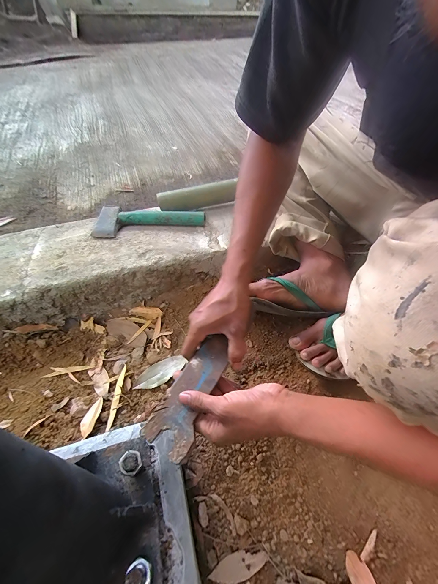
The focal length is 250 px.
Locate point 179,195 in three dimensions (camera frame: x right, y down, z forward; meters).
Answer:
(-0.102, -0.249, 0.644)

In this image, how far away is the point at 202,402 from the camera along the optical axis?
307mm

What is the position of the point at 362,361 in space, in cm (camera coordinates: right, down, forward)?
(8.7, 4.2, 15.1)

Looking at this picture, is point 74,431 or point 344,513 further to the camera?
point 74,431

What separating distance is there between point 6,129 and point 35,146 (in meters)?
0.339

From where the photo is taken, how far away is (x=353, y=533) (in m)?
0.334

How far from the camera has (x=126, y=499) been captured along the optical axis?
0.283 m

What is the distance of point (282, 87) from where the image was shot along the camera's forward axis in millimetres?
279

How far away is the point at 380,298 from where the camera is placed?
140 mm

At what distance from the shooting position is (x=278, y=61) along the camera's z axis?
262 millimetres

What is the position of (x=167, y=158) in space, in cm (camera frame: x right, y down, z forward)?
(-21.7, -56.3, 105.6)

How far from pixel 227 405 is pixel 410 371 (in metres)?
0.212

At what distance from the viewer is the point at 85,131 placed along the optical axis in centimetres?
128.8

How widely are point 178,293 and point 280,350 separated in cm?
26.7

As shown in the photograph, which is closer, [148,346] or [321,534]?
[321,534]

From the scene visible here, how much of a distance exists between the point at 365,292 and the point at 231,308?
0.208 meters

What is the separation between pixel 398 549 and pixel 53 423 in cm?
53.6

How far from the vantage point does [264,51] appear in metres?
0.273

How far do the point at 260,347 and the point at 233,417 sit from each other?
0.232 meters

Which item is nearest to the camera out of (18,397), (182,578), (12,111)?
(182,578)

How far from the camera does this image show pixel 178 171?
0.989 metres

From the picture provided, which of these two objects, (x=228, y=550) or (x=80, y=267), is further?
(x=80, y=267)

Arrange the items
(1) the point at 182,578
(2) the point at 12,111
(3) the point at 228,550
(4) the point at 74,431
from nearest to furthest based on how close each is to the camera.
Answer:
(1) the point at 182,578, (3) the point at 228,550, (4) the point at 74,431, (2) the point at 12,111
